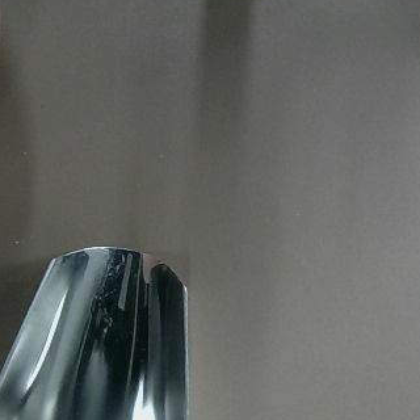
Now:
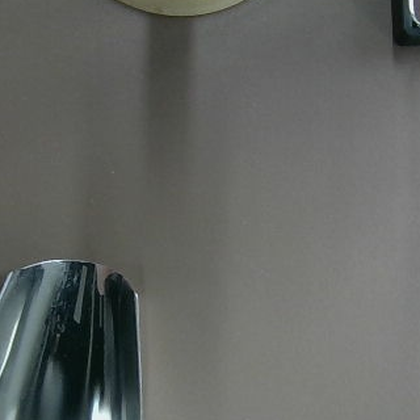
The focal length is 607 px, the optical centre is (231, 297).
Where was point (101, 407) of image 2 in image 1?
[144, 403]
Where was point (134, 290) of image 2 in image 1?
[181, 281]
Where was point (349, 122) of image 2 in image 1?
[413, 113]
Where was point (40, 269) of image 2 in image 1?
[83, 256]
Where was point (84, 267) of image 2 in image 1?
[129, 255]
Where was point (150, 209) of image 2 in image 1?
[199, 197]
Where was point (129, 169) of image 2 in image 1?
[178, 154]
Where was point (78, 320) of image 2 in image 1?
[122, 311]
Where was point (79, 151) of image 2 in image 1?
[127, 132]
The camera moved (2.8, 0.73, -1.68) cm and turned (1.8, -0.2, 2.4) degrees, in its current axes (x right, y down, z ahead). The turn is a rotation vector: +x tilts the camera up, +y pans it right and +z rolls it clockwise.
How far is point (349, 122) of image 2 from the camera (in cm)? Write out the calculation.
Match in image 1: (413, 113)
Lens distortion: small
With the camera's turn undone = (413, 113) rotated by (-1.8, 0.2, -2.4) degrees = (406, 126)
Disparity in x = 406 - 349 = 57 px
Pixels from centre = 406 - 231 = 175 px
Depth = (focal length × move right - pixels from centre × move ahead) / disparity = (607 × 2.8 - 175 × (-1.68)) / 57 = (1699.6 - (-294)) / 57 = 1993.6 / 57 = 35.0 cm
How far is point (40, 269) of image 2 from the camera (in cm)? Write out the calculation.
Match in image 1: (83, 256)
Lens distortion: small
With the camera's turn undone = (83, 256) rotated by (-1.8, 0.2, -2.4) degrees = (84, 281)
Disparity in x = 84 - 40 = 44 px
Pixels from centre = 84 - 231 = -147 px
Depth = (focal length × move right - pixels from centre × move ahead) / disparity = (607 × 2.8 - (-147) × (-1.68)) / 44 = (1699.6 - 246.96) / 44 = 1452.64 / 44 = 33.0 cm
